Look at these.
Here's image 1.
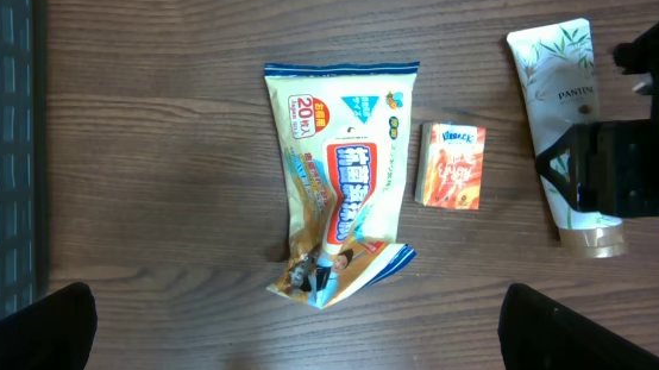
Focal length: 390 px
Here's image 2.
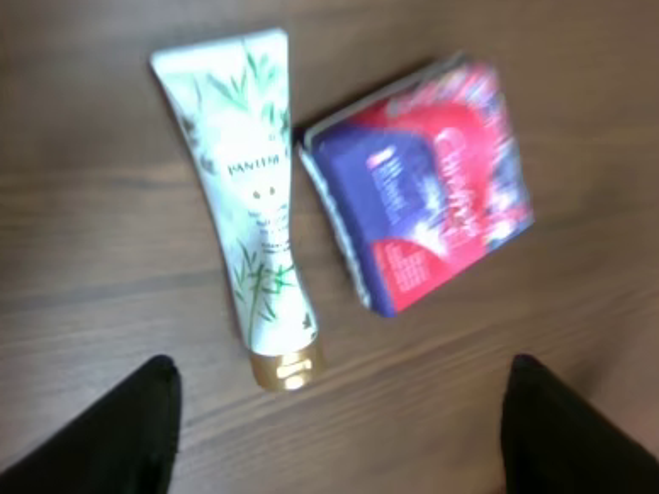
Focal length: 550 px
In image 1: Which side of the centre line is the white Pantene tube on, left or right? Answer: right
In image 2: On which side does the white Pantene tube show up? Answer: left
